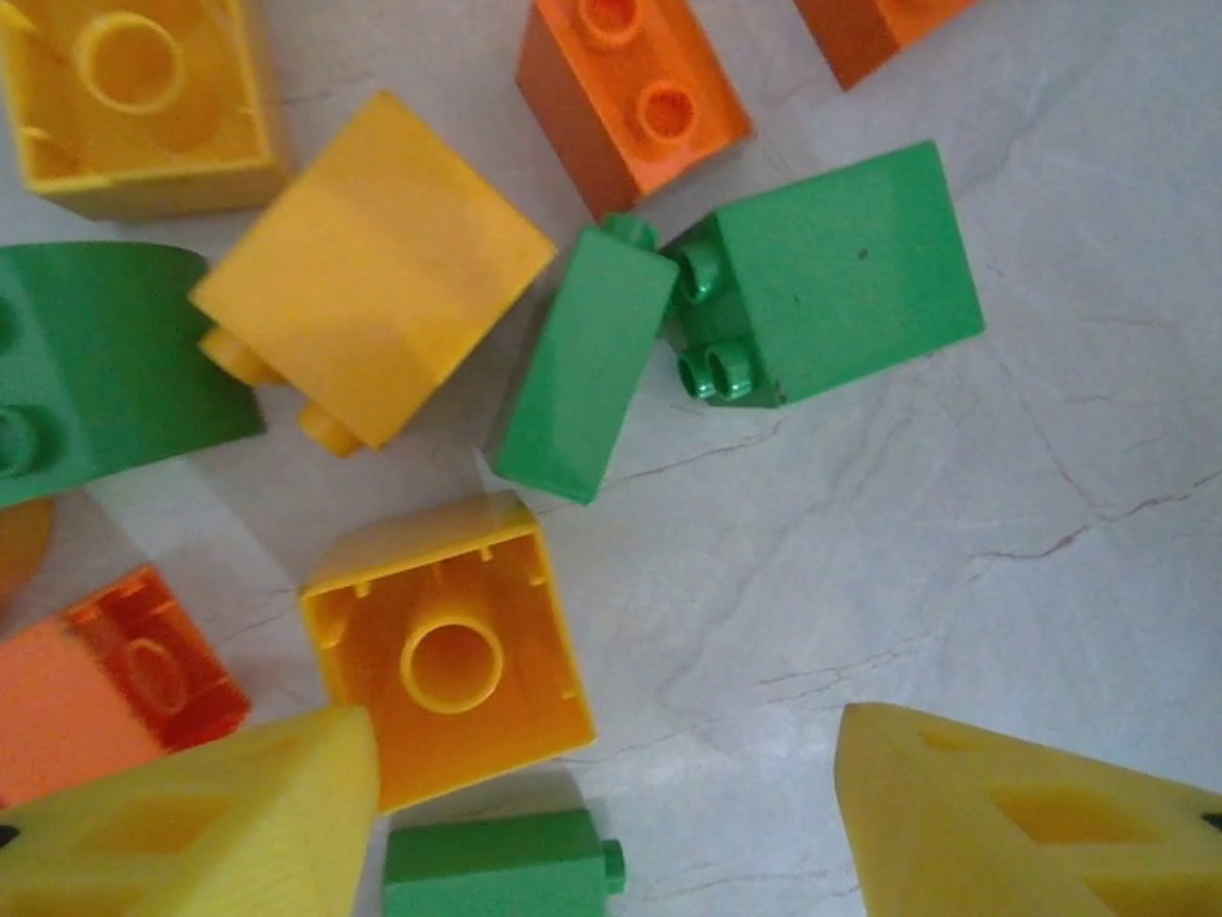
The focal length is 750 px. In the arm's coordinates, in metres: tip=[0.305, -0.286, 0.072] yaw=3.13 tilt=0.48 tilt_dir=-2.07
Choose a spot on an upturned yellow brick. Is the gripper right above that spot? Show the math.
Upturned yellow brick: at (449, 660)
Where the gripper would land: (592, 721)
Gap right in the image ≈ -0.019 m
Gap up in the image ≈ 0.008 m
Image right, in the arm's axes = (cos(yaw), sin(yaw)) = (cos(3.13), sin(3.13)) = (-1.000, 0.012)
Image up, in the arm's axes = (-sin(yaw), cos(yaw)) = (-0.012, -1.000)
Move = gap right × image right + gap up × image up = -0.019 × (-1.000, 0.012) + 0.008 × (-0.012, -1.000) = (0.019, -0.008) m
Target = tip + move = (0.305, -0.286) + (0.019, -0.008) = (0.324, -0.294) m
Length of the move = √(0.019² + (-0.008)²) = 0.021 m
Lined up (within 0.02 m)? 0.021 ≥ 0.02, so no
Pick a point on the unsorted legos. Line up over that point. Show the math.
Unsorted legos: at (384, 268)
Where the gripper would land: (592, 721)
Gap right in the image ≈ -0.027 m
Gap up in the image ≈ 0.062 m
Image right, in the arm's axes = (cos(yaw), sin(yaw)) = (cos(3.13), sin(3.13)) = (-1.000, 0.012)
Image up, in the arm's axes = (-sin(yaw), cos(yaw)) = (-0.012, -1.000)
Move = gap right × image right + gap up × image up = -0.027 × (-1.000, 0.012) + 0.062 × (-0.012, -1.000) = (0.026, -0.062) m
Target = tip + move = (0.305, -0.286) + (0.026, -0.062) = (0.331, -0.348) m
Length of the move = √(0.026² + (-0.062)²) = 0.067 m
Lined up already (within 0.02 m)? 0.067 ≥ 0.02, so no
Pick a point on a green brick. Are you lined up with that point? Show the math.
Green brick: at (501, 870)
Where the gripper would land: (592, 721)
Gap right in the image ≈ -0.010 m
Gap up in the image ≈ -0.035 m
Image right, in the arm's axes = (cos(yaw), sin(yaw)) = (cos(3.13), sin(3.13)) = (-1.000, 0.012)
Image up, in the arm's axes = (-sin(yaw), cos(yaw)) = (-0.012, -1.000)
Move = gap right × image right + gap up × image up = -0.010 × (-1.000, 0.012) + (-0.035) × (-0.012, -1.000) = (0.010, 0.035) m
Target = tip + move = (0.305, -0.286) + (0.010, 0.035) = (0.315, -0.251) m
Length of the move = √(0.010² + 0.035²) = 0.036 m
Lined up (within 0.02 m)? 0.036 ≥ 0.02, so no
